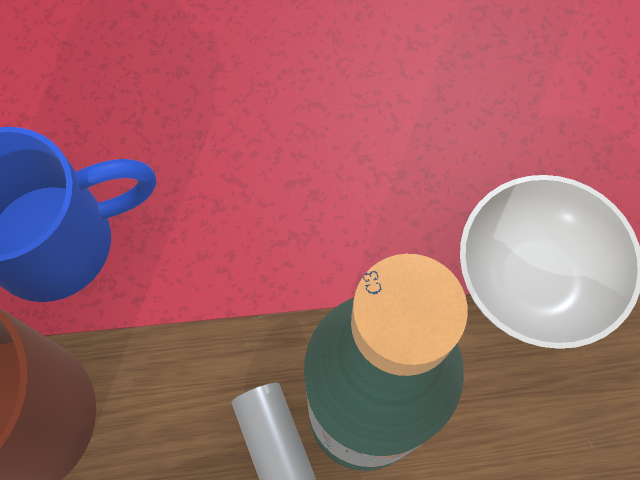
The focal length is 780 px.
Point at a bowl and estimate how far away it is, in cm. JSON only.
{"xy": [551, 261], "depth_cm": 44.5}
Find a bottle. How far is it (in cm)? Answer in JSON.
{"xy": [387, 363], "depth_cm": 20.5}
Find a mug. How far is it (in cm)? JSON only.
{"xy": [39, 206], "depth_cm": 45.7}
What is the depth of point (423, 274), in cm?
20.7
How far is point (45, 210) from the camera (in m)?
0.456
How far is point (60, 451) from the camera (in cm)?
38.0
